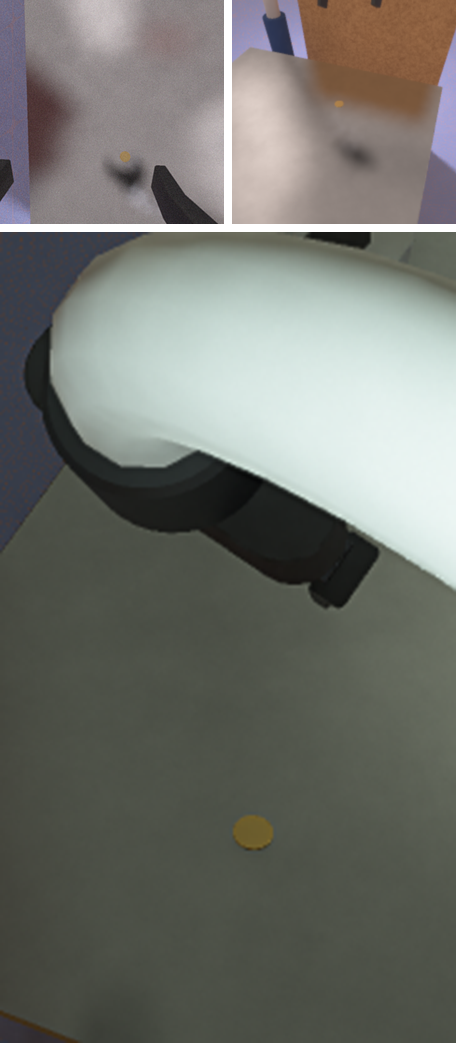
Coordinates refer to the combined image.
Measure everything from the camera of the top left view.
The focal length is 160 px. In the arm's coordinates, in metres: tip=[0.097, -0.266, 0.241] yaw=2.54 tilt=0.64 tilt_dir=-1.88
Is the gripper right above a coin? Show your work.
Coin: pixel (125, 156)
Where the gripper would land, going straight down: (114, 163)
Error right in the image ~ 0.024 m
Error up in the image ~ 0.015 m
Image right, in the arm's axes = (cos(yaw), sin(yaw)) = (cos(2.54), sin(2.54)) = (-0.824, 0.566)
Image up, in the arm's axes = (-sin(yaw), cos(yaw)) = (-0.566, -0.824)
Move = error right * image right + error up * image up = 0.024 * (-0.824, 0.566) + 0.015 * (-0.566, -0.824) = (-0.028, 0.001) m
New position = tip + move = (0.097, -0.266) + (-0.028, 0.001) = (0.069, -0.265) m
Distance to move = sqrt((-0.028)**2 + 0.001**2) = 0.028 m
Lined up (within 0.02 m)? 0.028 >= 0.02, so no
